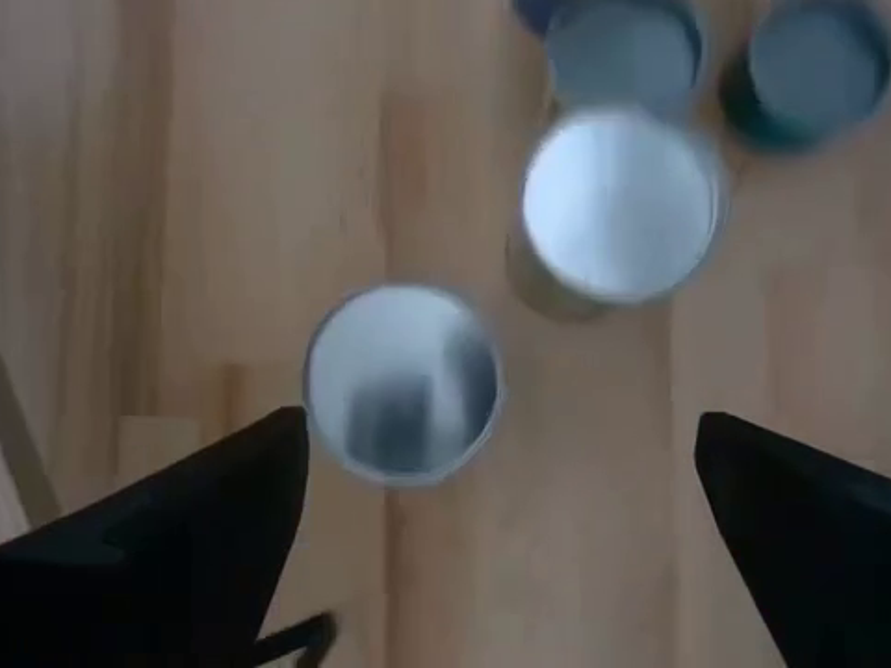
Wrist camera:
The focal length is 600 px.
the blue-grey topped can located at (401, 385) est. width: 0.068 m.
